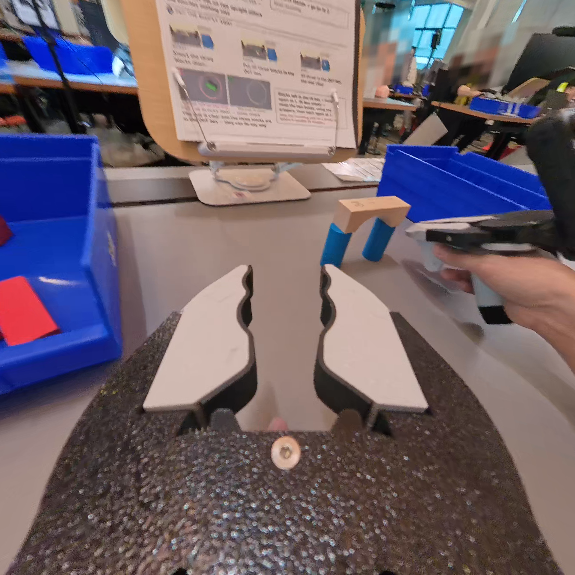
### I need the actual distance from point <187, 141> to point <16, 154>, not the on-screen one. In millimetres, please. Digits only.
193

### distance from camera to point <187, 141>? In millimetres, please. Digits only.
330

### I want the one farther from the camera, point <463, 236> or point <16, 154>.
point <16, 154>

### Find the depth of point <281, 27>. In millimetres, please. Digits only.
338

